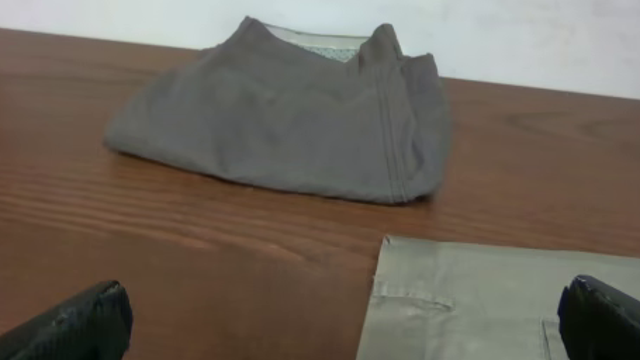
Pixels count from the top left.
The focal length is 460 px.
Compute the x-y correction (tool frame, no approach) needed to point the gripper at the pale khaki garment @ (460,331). right by 7.2 cm, down by 15.9 cm
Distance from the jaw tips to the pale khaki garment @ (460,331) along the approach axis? around 13.3 cm
